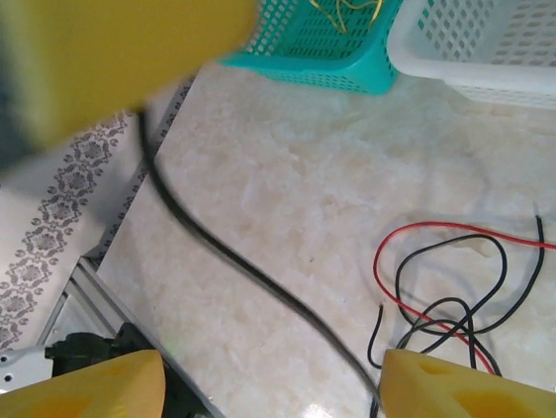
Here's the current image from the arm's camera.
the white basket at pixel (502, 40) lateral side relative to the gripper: Right.
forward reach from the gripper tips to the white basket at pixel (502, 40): 0.328 m.
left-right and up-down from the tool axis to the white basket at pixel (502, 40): 0.217 m to the right and 0.069 m up.
